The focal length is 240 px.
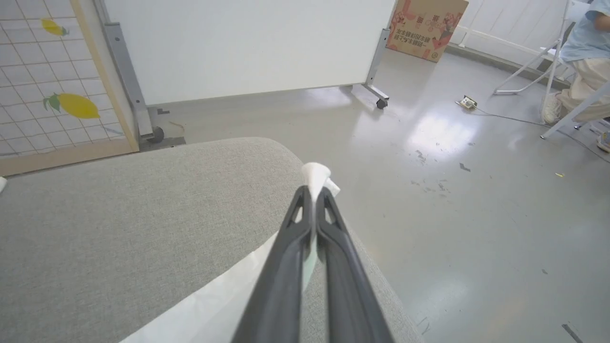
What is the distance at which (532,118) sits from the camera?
162.1 centimetres

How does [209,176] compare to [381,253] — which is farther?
[381,253]

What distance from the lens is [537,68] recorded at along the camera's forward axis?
7.755ft

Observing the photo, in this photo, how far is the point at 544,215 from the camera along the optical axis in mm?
949

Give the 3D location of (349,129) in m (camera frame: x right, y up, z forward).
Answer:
(0.221, 0.205, 1.175)

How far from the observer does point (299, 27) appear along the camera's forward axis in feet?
3.227

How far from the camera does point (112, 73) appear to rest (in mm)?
688

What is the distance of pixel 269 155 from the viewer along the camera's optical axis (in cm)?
42.8

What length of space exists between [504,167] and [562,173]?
1.278ft

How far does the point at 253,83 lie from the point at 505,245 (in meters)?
1.188

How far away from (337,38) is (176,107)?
2.705 ft

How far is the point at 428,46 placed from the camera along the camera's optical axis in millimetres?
2160

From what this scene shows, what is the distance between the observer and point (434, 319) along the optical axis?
607 millimetres

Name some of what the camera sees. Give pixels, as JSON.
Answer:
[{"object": "garment", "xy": [316, 172]}]

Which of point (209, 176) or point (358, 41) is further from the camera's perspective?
point (358, 41)

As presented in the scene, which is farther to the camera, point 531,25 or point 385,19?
point 531,25

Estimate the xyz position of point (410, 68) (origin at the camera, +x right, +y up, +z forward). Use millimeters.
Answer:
(882, 858, 1948)

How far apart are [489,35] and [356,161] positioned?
8.750 ft
